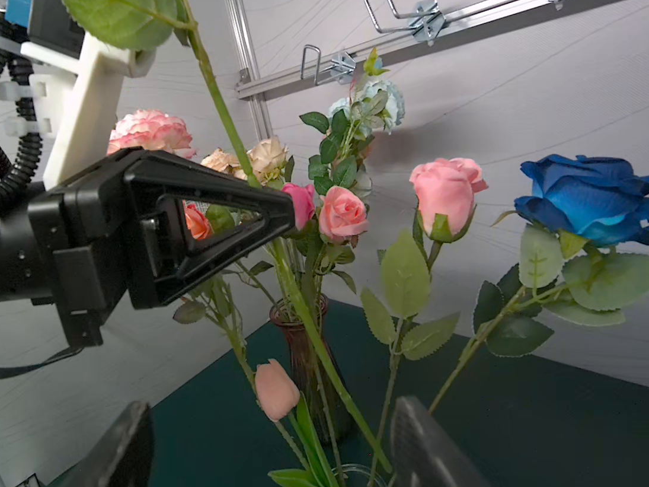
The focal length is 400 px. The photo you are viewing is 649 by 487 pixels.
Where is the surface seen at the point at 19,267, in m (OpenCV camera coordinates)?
(-0.141, 0.011, 0.166)

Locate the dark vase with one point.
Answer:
[300, 361]

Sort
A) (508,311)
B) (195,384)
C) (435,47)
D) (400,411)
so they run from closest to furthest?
1. (400,411)
2. (508,311)
3. (435,47)
4. (195,384)

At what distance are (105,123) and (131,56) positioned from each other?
0.033m

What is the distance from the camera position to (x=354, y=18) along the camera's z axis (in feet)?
2.562

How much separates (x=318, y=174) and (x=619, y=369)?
0.555m

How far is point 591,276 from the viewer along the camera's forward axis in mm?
273

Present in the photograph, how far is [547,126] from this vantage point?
2.155 ft

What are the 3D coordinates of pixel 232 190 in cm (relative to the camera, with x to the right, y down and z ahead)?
(-4.7, -2.6, 19.8)

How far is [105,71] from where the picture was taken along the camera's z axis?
6.32 inches

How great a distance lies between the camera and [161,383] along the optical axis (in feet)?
3.034

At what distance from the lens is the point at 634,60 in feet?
1.863

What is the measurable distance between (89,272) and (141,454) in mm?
93

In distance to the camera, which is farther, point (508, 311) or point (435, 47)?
point (435, 47)

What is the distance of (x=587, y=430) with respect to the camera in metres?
0.669

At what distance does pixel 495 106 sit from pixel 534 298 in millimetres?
495

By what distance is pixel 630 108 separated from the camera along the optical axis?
1.934 ft
